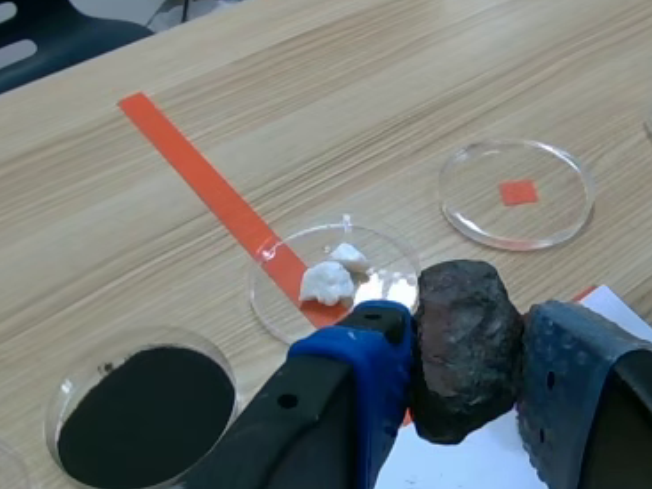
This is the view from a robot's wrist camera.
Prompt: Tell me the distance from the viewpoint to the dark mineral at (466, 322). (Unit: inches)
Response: roughly 5.7in

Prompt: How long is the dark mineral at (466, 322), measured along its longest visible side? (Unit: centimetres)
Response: roughly 3.8cm

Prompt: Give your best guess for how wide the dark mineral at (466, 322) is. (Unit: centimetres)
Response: roughly 2.2cm

